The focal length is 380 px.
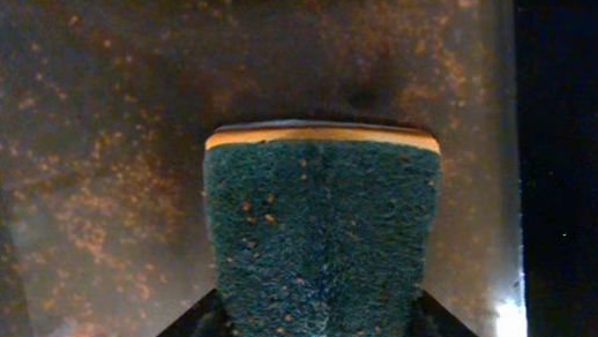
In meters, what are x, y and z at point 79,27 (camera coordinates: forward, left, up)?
(0.105, 0.060, 0.038)

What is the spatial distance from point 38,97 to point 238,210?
72 mm

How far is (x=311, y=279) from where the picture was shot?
8.2 centimetres

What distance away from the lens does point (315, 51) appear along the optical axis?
0.339 feet

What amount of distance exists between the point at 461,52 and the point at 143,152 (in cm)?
9.3

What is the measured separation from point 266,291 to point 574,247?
7.6 centimetres

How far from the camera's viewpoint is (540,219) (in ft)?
0.32

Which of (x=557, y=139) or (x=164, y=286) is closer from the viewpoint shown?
(x=557, y=139)

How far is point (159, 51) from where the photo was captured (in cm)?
10.5

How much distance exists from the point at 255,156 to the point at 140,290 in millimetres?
66

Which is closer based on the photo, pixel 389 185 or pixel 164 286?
pixel 389 185

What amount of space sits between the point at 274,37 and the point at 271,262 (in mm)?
60

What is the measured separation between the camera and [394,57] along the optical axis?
0.10 meters

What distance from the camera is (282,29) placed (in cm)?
10.3

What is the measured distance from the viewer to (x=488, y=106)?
0.10 metres

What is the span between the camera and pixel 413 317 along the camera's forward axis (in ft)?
0.27

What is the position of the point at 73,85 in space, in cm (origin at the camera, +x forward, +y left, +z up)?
(10.7, 6.3, 2.3)

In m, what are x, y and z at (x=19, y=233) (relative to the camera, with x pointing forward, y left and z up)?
(0.114, 0.082, -0.019)

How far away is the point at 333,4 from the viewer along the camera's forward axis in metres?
0.10

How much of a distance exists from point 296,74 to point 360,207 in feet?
0.14
